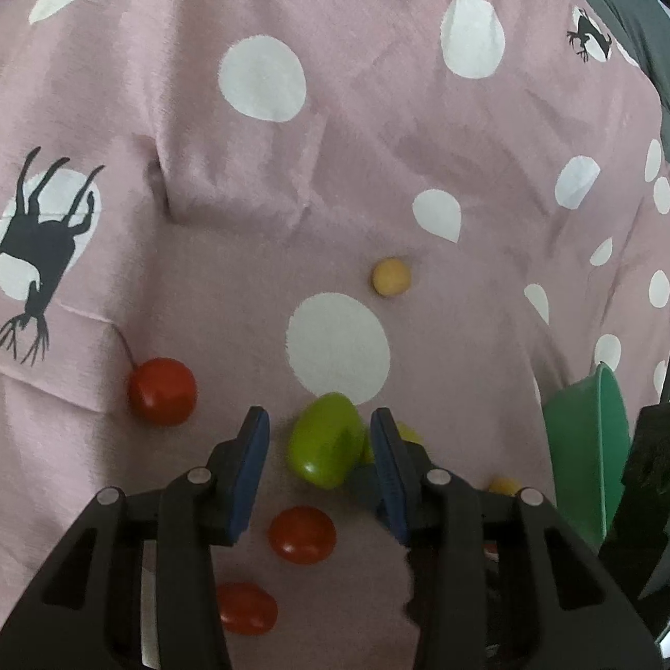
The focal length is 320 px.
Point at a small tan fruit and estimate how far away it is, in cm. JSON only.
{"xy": [391, 277], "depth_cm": 20.3}
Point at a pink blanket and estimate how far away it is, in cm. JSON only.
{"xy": [376, 170], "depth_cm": 22.7}
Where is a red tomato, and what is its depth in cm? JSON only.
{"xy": [163, 390], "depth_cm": 10.9}
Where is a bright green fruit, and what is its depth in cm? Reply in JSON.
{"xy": [324, 446], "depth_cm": 12.6}
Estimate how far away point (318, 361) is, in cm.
17.4
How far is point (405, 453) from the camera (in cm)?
8.9
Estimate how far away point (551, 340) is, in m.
0.315
